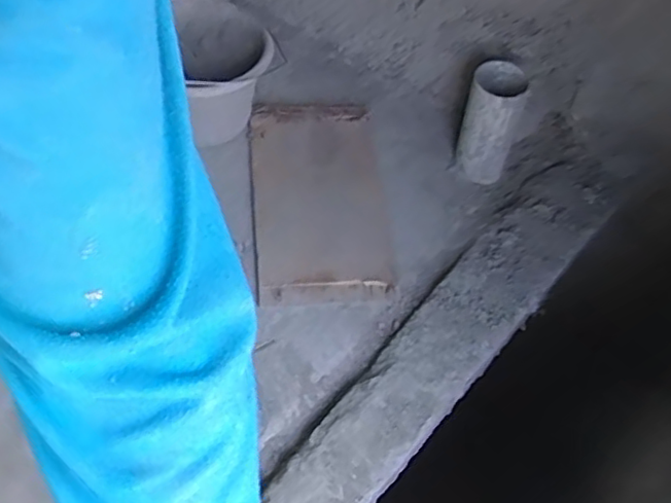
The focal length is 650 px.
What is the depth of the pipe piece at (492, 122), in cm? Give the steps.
Edges: (506, 60), (475, 183)
Physical size ≈ 21.2 cm
Size in pixels = √((506 - 475)² + (183 - 60)²) = 127 px
Depth = focal length · physical size / size in pixels = 650 · 21.2 / 127 = 108.5 cm
